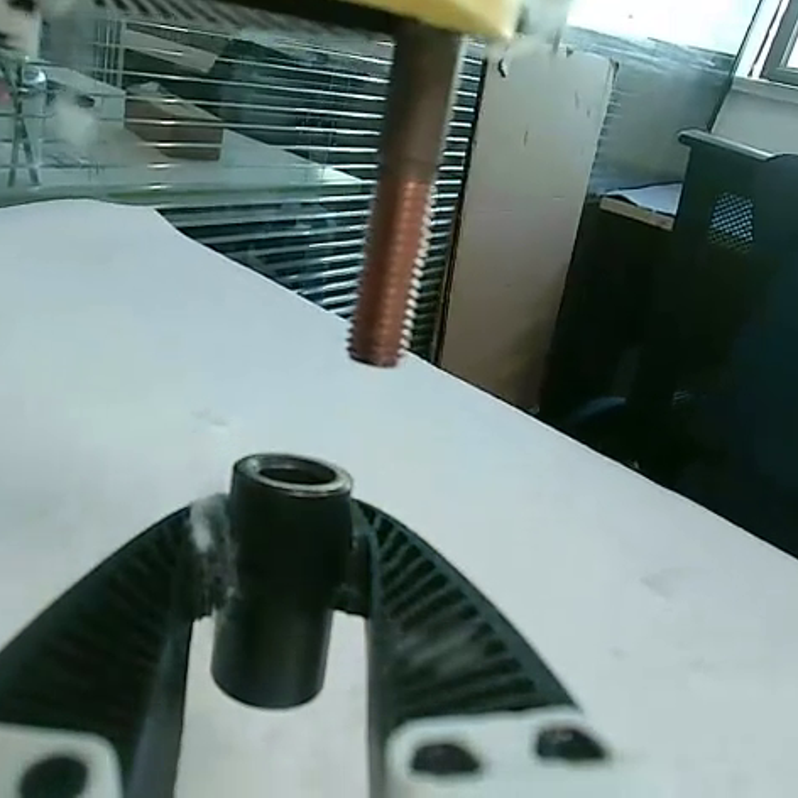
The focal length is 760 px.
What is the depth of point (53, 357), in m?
0.43
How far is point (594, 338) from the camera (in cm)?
203.3
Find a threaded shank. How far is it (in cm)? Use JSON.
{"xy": [396, 240], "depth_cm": 11.3}
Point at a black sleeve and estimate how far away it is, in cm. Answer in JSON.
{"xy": [288, 570], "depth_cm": 12.1}
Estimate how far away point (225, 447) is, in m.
0.39
